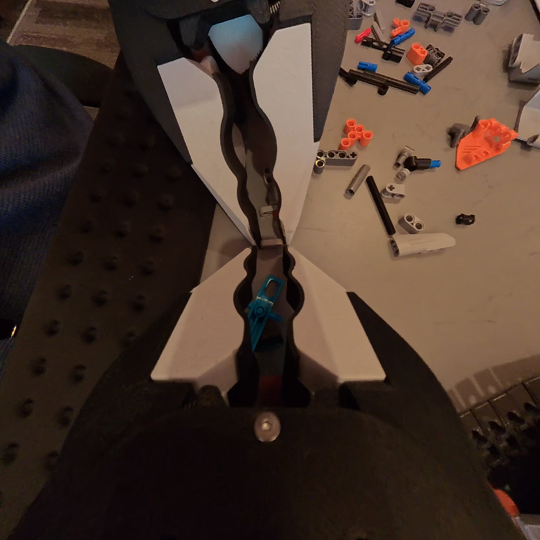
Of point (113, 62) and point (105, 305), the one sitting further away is point (113, 62).
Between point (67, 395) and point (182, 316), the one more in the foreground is point (182, 316).
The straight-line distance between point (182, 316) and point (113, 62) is 179.8 cm.
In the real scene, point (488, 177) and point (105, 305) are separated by 27.9 cm, point to point.
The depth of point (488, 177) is 16.9 cm.
